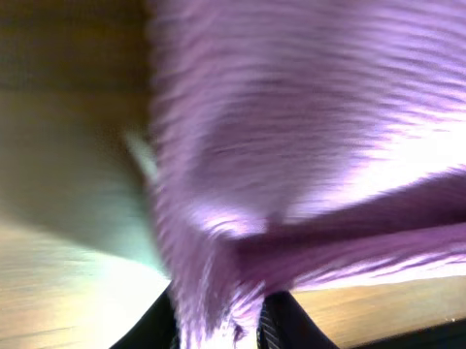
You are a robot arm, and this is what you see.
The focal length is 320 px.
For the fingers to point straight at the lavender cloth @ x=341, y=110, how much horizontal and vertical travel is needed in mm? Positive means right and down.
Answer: (+26, -55)
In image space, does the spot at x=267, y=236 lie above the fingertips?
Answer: yes
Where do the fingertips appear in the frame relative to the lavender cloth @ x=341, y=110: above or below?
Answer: below
